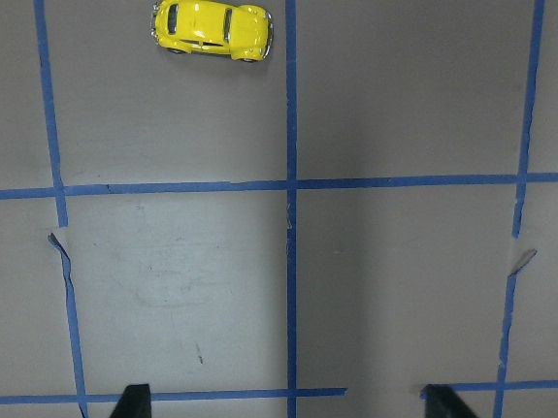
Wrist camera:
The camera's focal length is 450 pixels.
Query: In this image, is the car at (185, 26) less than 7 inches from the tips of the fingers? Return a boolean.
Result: false
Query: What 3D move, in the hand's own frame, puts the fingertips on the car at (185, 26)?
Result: left by 2.8 inches, then up by 8.7 inches, then forward by 10.9 inches
